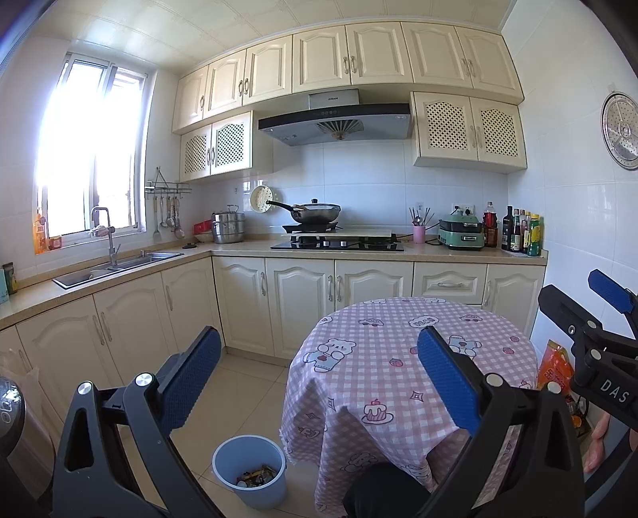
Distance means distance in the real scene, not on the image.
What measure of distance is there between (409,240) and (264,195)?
1.182 meters

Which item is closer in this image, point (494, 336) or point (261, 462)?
point (494, 336)

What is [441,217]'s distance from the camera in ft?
5.270

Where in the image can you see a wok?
[317,212]

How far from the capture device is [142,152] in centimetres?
142.8

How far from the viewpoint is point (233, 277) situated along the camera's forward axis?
4.955 ft

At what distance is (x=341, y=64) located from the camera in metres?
1.182

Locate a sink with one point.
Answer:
(119, 269)

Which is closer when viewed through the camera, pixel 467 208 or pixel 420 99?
pixel 420 99

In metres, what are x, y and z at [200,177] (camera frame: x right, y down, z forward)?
(-0.960, -0.667, 1.767)

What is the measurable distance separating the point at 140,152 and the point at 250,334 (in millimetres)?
1649

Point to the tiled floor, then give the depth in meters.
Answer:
[243, 382], 1.363 meters

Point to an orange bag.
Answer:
[553, 369]

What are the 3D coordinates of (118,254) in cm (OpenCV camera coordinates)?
(-137.2, -3.1, 127.5)

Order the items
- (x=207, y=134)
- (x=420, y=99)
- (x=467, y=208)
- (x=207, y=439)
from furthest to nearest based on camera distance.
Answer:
(x=207, y=134) → (x=467, y=208) → (x=420, y=99) → (x=207, y=439)

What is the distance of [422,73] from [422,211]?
97.0 centimetres

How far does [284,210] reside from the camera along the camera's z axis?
6.378ft

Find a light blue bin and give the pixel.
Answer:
(251,471)

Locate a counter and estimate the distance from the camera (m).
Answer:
(239, 250), 1.483 m

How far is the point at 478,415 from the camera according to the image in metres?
0.059

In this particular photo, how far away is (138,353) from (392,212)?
1825 mm

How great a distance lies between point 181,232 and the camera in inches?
73.70

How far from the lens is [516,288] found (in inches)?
40.17
